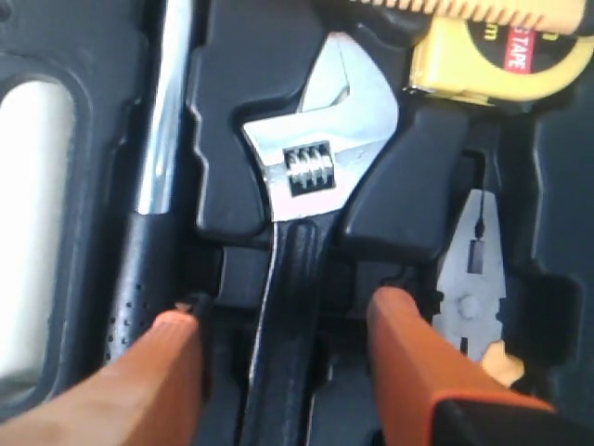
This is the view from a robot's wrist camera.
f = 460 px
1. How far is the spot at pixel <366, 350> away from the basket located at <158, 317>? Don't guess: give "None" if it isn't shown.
None
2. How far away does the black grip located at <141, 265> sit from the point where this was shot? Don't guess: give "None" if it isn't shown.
The depth is 11.1 cm.
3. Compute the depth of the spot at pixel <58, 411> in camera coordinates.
6.5 cm from the camera.
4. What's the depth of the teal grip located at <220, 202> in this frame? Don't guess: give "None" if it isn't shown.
None
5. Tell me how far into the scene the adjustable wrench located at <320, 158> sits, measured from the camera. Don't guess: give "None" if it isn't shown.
Around 11.6 cm.
